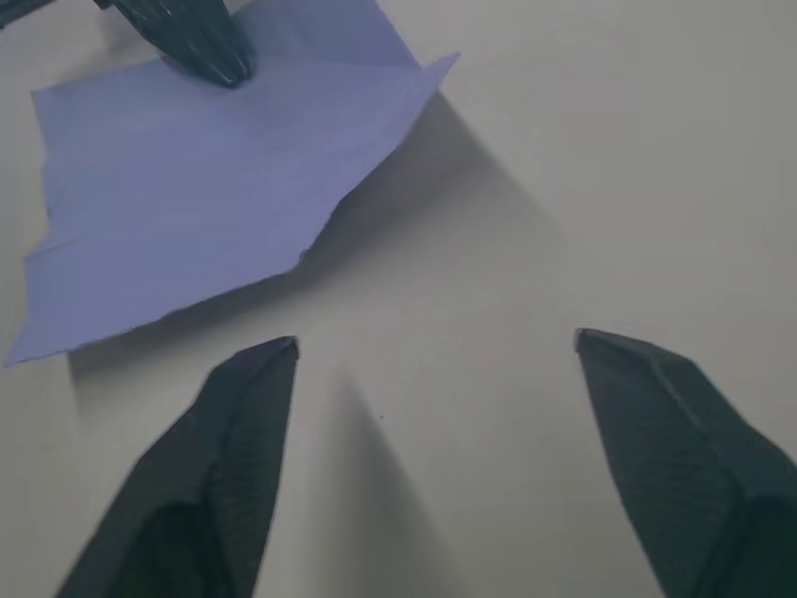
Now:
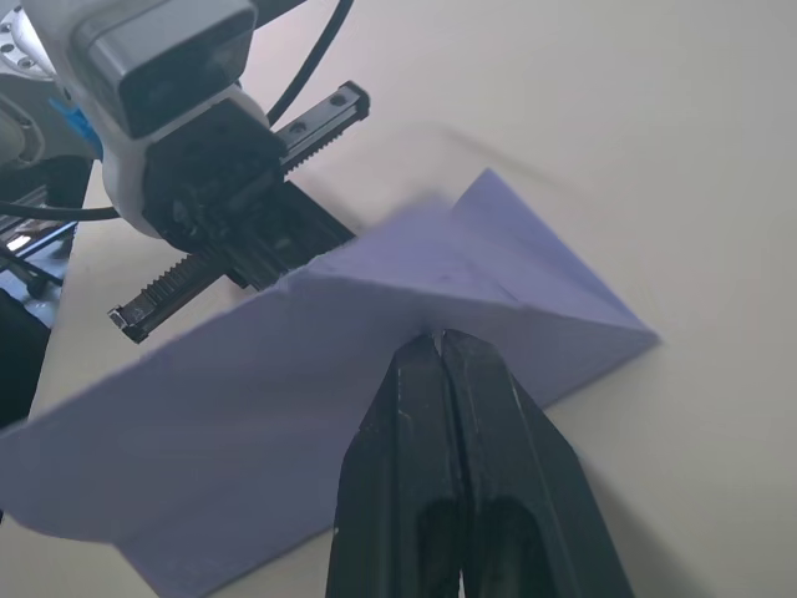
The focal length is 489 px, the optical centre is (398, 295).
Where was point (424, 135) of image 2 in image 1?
out of view
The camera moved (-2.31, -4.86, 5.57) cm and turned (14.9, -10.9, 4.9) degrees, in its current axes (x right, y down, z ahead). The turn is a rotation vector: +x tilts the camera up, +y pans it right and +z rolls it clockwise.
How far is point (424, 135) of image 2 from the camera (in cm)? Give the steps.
Match in image 1: out of view, so can't triangulate
Estimated depth ~ 23.9 cm
